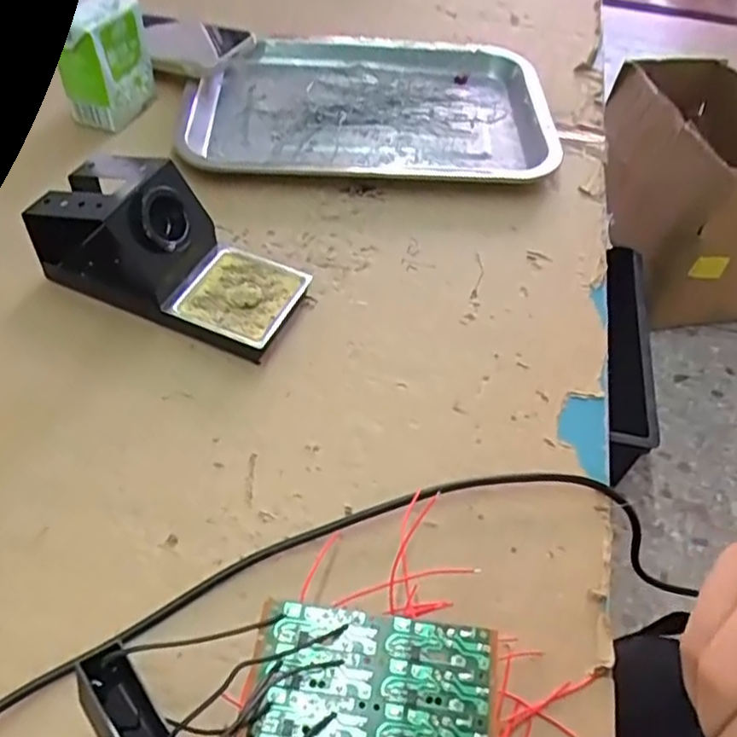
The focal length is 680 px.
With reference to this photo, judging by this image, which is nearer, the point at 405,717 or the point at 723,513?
the point at 405,717

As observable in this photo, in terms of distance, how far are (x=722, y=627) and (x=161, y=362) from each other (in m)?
0.325

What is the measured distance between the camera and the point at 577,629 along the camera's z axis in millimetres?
329

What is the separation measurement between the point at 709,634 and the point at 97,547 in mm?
274

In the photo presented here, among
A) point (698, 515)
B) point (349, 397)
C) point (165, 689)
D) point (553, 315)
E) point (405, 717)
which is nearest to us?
point (405, 717)

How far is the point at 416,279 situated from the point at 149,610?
27.1 cm

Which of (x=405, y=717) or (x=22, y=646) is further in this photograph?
(x=22, y=646)

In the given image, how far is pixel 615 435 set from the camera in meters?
1.105

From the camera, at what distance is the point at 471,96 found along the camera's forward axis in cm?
62.1

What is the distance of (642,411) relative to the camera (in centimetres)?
111.6

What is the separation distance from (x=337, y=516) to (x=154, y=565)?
0.095 meters

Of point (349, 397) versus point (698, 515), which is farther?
point (698, 515)

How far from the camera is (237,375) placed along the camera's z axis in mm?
414

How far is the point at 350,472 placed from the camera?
1.235ft

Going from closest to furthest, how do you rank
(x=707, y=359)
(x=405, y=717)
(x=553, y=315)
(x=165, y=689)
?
(x=405, y=717), (x=165, y=689), (x=553, y=315), (x=707, y=359)

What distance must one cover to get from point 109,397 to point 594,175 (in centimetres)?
40.9

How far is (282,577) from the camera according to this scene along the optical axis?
0.340m

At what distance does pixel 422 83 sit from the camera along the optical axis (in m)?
0.623

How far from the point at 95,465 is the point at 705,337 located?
4.623ft

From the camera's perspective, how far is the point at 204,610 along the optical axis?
1.064ft

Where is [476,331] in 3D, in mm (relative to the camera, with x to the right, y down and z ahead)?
(72, -25, 450)

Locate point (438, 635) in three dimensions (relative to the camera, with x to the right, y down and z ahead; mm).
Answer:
(28, 107, 272)

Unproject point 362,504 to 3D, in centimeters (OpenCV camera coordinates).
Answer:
(-0.3, 7.3, 36.4)
